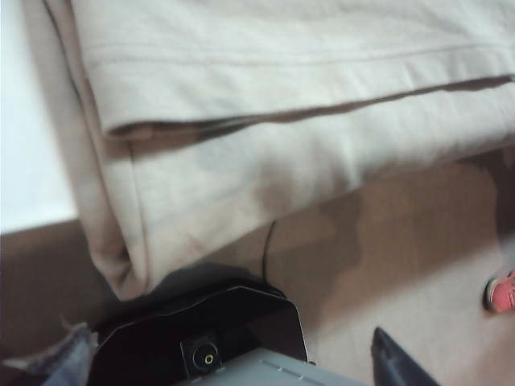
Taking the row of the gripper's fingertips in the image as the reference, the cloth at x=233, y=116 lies above it.
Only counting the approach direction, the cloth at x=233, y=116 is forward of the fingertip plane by 6.8 cm.
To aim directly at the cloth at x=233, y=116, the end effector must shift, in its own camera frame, up.
